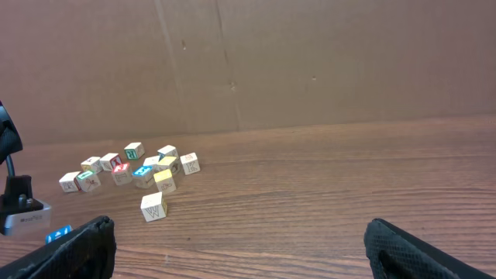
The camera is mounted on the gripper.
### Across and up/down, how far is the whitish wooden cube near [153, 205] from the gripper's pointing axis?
Move the gripper 14.1 centimeters left and 17.9 centimeters down.

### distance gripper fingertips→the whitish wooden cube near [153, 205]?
That's about 32.4 centimeters.

